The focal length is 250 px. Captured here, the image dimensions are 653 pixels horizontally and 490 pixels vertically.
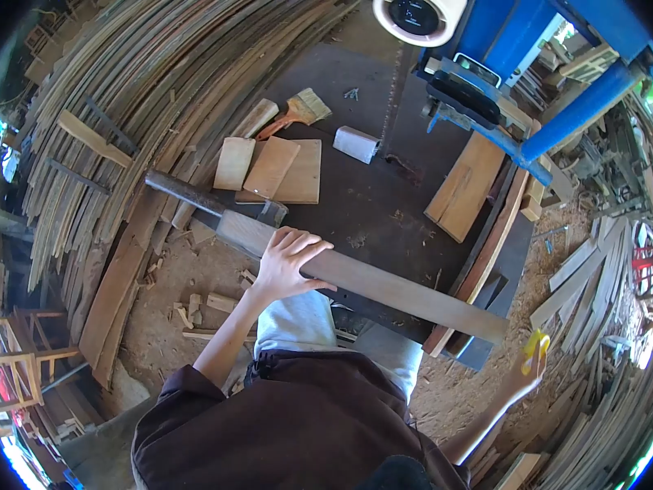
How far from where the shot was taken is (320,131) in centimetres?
53.6

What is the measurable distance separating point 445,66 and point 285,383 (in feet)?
1.724

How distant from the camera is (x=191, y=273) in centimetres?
124.2

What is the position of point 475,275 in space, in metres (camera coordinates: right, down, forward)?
(0.300, 0.060, 0.435)

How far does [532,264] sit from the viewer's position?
1.214m

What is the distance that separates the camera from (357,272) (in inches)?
16.25

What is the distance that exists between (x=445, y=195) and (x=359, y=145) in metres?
0.217

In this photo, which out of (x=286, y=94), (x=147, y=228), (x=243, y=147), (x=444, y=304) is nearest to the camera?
(x=444, y=304)

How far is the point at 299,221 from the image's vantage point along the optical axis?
510mm

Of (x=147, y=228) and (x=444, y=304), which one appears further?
(x=147, y=228)

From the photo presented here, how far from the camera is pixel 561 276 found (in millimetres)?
1156

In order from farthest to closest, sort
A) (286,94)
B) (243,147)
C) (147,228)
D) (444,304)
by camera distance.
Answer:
1. (147,228)
2. (286,94)
3. (243,147)
4. (444,304)

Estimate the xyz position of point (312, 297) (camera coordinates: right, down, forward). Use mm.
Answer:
(-31, 112, 526)

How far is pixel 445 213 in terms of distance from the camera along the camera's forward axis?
0.490 metres

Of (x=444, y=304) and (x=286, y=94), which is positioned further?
(x=286, y=94)

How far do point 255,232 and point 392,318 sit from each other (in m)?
0.311

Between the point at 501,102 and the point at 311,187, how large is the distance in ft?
2.103

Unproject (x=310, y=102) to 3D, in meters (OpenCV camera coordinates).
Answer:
(-0.039, -0.342, 0.529)

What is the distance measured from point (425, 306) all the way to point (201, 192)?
487 mm

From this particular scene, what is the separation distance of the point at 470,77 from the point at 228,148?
0.467 m

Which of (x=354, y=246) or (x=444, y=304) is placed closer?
(x=444, y=304)

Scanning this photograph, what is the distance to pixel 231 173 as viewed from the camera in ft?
1.579

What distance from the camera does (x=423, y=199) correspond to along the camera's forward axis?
512mm
